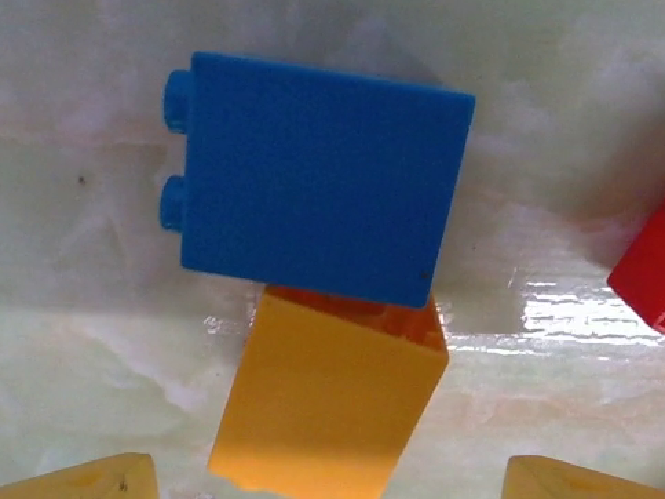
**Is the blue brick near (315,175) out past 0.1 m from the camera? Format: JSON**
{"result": false}

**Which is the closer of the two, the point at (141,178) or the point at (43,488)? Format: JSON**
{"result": "point at (43,488)"}

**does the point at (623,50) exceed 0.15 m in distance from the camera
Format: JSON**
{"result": false}

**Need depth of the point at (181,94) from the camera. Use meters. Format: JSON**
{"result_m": 0.078}

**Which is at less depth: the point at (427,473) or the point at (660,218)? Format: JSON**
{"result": "point at (660,218)"}

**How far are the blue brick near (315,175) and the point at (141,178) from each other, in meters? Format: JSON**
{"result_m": 0.050}

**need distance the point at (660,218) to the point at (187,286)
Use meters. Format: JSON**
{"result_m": 0.096}

